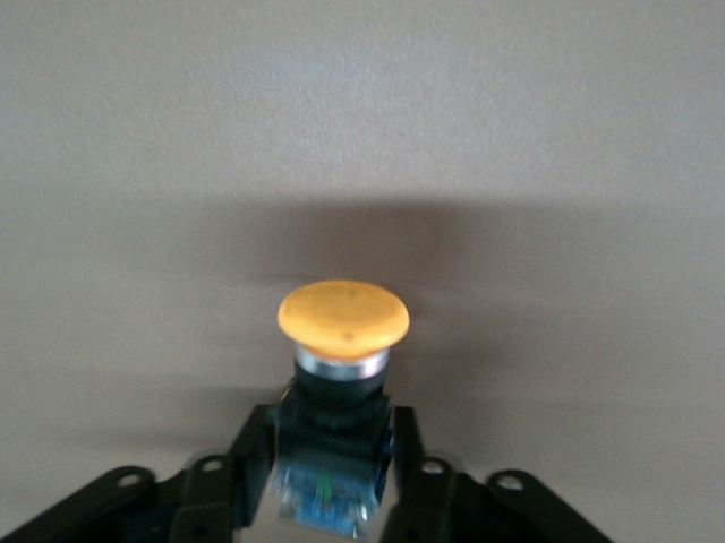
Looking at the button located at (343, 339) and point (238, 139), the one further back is point (238, 139).
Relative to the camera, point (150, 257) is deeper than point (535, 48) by 24mm.
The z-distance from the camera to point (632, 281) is 155mm.
